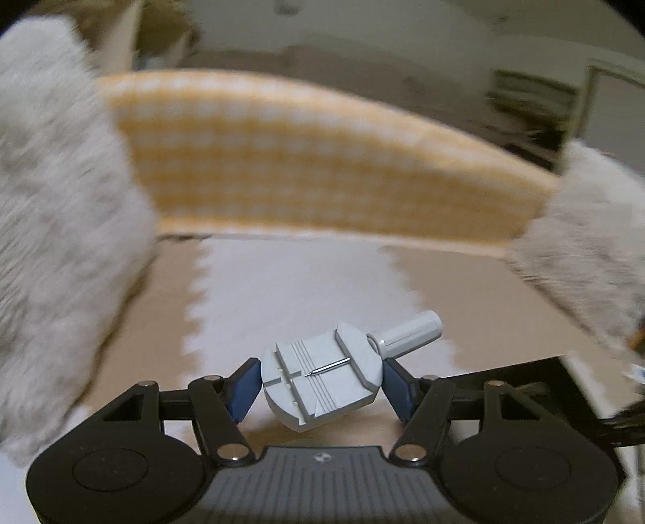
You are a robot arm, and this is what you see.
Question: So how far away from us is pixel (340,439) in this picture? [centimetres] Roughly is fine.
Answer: 22

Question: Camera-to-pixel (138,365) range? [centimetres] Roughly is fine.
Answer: 23

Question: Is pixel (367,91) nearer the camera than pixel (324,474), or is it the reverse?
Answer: pixel (324,474)

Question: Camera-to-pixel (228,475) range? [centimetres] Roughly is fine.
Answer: 5

